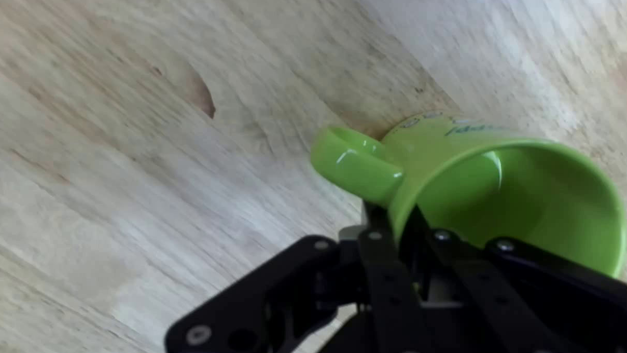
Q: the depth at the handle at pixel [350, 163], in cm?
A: 15.7cm
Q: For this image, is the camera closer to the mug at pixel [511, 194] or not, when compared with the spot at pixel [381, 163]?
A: no
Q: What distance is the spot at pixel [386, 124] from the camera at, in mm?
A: 220mm
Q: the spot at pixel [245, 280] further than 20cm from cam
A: no
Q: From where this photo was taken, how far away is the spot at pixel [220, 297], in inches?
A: 3.8in
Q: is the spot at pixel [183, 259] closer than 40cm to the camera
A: yes
